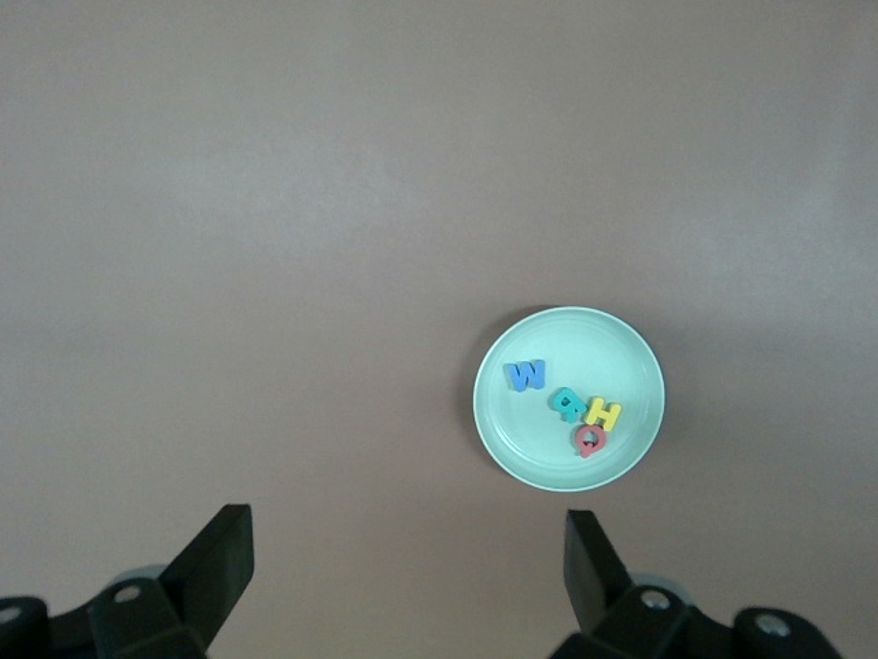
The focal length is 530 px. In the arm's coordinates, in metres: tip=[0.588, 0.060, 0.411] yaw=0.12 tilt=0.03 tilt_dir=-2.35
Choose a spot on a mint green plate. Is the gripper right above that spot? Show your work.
Mint green plate: at (593, 353)
Where the gripper would land: (444, 350)
Offset right in the image ≈ 0.159 m
Offset up in the image ≈ -0.005 m
Image right, in the arm's axes = (cos(yaw), sin(yaw)) = (cos(0.12), sin(0.12)) = (0.993, 0.120)
Image up, in the arm's axes = (-sin(yaw), cos(yaw)) = (-0.120, 0.993)
Move = offset right × image right + offset up × image up = 0.159 × (0.993, 0.120) + (-0.005) × (-0.120, 0.993) = (0.158, 0.014) m
Target = tip + move = (0.588, 0.060) + (0.158, 0.014) = (0.746, 0.074) m
Length of the move = √(0.158² + 0.014²) = 0.159 m
Lined up (within 0.02 m)? 0.159 ≥ 0.02, so no
